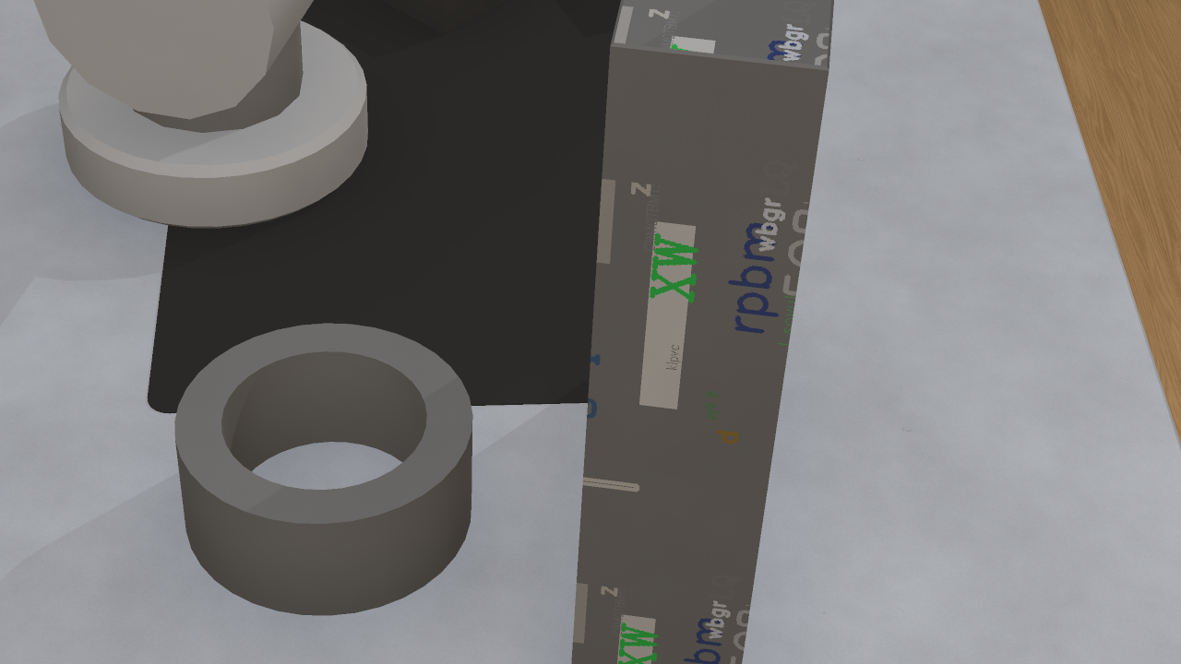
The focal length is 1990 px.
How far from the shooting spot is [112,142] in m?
0.889

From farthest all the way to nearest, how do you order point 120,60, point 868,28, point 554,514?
point 868,28 > point 120,60 > point 554,514

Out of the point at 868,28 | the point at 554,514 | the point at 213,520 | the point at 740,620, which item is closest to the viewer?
the point at 740,620

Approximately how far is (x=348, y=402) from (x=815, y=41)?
12.81 inches

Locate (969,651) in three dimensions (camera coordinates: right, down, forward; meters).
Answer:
(0.139, 0.118, 0.730)

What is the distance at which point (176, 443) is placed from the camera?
725mm

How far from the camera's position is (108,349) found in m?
0.836

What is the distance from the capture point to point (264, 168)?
885 millimetres

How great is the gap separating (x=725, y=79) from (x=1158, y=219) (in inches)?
70.06

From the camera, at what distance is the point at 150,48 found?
852 millimetres

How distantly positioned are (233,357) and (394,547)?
106mm

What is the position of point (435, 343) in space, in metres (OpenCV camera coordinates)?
(-0.066, 0.005, 0.848)

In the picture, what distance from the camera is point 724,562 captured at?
62.9cm

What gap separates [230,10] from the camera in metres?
0.831

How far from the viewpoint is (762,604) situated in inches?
29.25

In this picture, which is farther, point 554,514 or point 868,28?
point 868,28

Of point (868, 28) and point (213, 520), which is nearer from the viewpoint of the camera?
point (213, 520)

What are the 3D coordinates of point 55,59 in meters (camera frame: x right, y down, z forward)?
(-0.270, -0.138, 1.004)

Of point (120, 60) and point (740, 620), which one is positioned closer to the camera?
point (740, 620)

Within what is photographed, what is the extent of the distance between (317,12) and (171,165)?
0.199 meters

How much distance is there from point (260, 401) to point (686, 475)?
22.6cm

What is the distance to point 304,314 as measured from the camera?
33.81 inches

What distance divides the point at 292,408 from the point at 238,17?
172 mm
